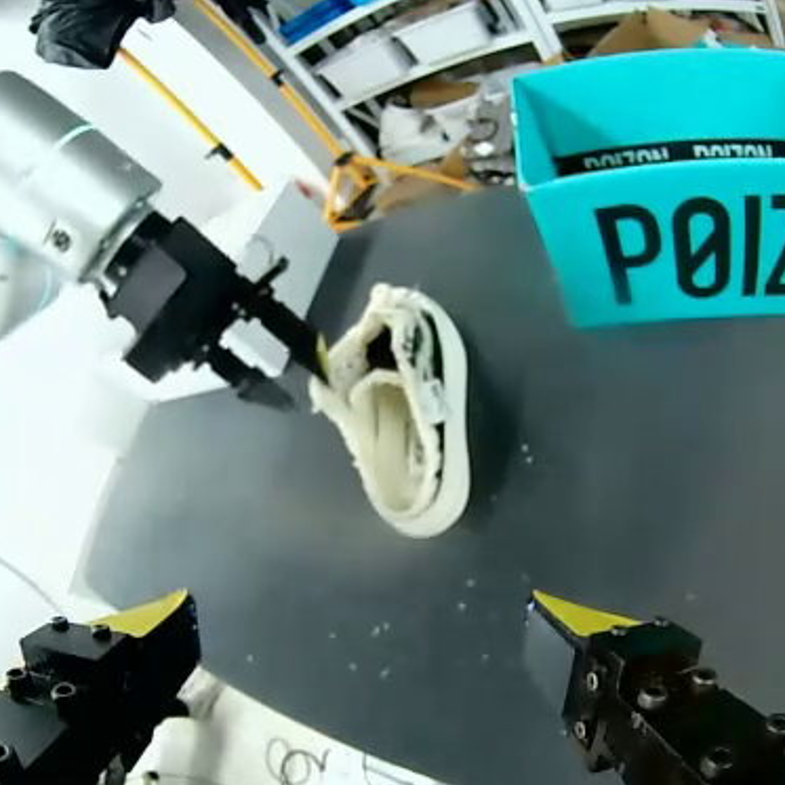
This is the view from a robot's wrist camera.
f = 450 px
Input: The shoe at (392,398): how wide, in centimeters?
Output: Somewhere near 12.2 cm.
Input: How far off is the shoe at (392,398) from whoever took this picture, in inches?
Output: About 15.1 in from the camera.
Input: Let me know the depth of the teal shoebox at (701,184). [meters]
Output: Approximately 0.192 m.
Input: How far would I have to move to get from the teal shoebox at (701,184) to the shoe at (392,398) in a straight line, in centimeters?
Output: Approximately 30.6 cm.
